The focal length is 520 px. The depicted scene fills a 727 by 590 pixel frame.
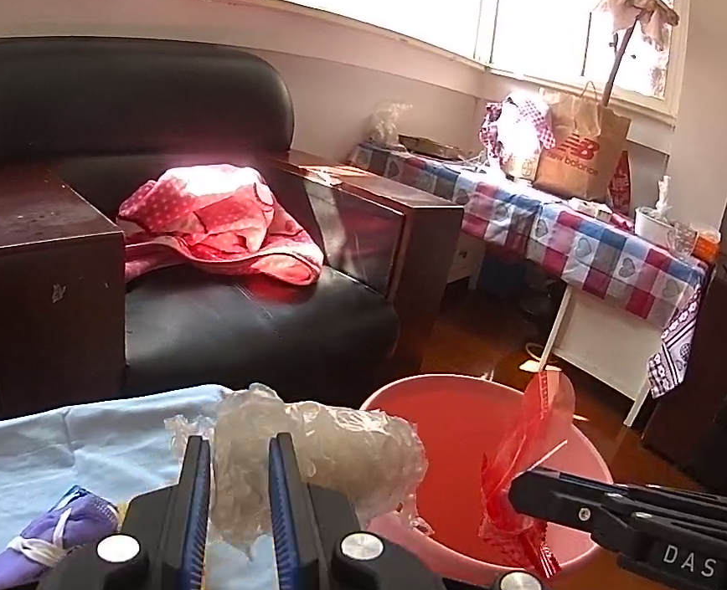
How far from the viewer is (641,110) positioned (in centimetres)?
184.2

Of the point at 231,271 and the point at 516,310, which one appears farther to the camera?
the point at 516,310

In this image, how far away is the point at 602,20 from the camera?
1703 mm

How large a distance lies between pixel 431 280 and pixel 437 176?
29.53 inches

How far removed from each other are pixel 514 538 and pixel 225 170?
37.01 inches

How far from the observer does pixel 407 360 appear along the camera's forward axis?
3.764 ft

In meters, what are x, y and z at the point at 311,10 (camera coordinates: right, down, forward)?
(-0.115, -0.867, 1.406)

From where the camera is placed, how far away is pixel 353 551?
7.9 centimetres

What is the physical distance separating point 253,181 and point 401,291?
368 mm

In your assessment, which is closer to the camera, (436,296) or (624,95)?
(436,296)

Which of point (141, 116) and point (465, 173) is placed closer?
point (141, 116)

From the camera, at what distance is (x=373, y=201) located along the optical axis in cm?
101.5

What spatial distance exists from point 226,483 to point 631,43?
231.9cm

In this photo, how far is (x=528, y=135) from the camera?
67.74 inches

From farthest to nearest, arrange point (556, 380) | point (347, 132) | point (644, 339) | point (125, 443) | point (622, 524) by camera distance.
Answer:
point (347, 132), point (644, 339), point (125, 443), point (556, 380), point (622, 524)

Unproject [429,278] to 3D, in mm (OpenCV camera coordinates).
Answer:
(138, -35, 1071)

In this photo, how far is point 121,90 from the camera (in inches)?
38.29

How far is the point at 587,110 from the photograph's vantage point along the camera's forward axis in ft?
5.469

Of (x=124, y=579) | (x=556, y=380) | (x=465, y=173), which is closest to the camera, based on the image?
(x=124, y=579)

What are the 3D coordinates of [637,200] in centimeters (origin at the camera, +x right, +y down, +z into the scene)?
(118.3, -39.9, 194.9)

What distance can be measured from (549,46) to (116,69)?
76.20 inches

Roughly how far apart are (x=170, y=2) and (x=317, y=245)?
2.391ft

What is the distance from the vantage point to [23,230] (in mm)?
516
